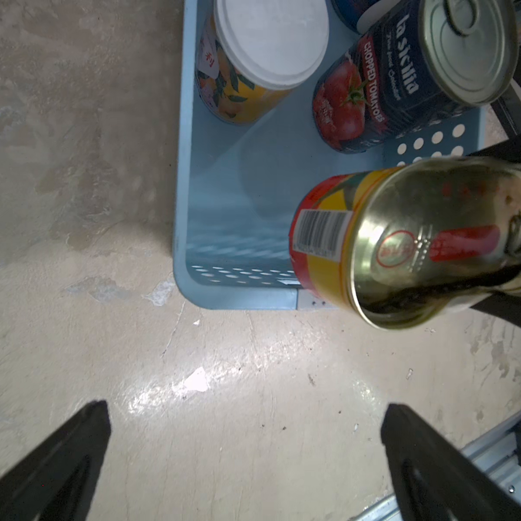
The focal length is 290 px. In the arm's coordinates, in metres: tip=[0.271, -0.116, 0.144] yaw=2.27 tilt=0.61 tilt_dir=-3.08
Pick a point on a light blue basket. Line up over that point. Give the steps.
Light blue basket: pixel (249, 170)
Where the gripper would land: (185, 328)
Error right in the picture ≈ 0.048 m
Error up in the picture ≈ 0.113 m
Picture right, in the arm's axes = (cos(yaw), sin(yaw)) = (cos(2.27), sin(2.27)) = (-0.644, 0.765)
Picture up, in the arm's axes = (-sin(yaw), cos(yaw)) = (-0.765, -0.644)
Move = error right × picture right + error up × picture up = 0.048 × (-0.644, 0.765) + 0.113 × (-0.765, -0.644) = (-0.117, -0.036) m
New position = tip + move = (0.271, -0.116) + (-0.117, -0.036) = (0.154, -0.152) m
Length of the move = √((-0.117)² + (-0.036)²) = 0.122 m
Lined up already (within 0.02 m)? 0.122 ≥ 0.02, so no
